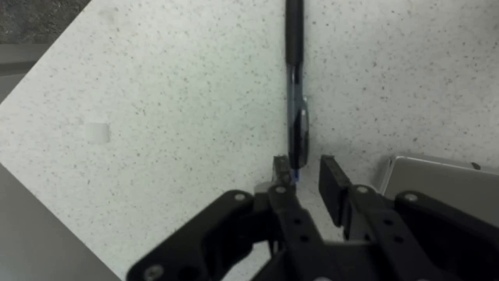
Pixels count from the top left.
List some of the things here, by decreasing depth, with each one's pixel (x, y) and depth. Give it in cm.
white tape piece: [95, 133], 22.8 cm
black pen: [297, 112], 19.9 cm

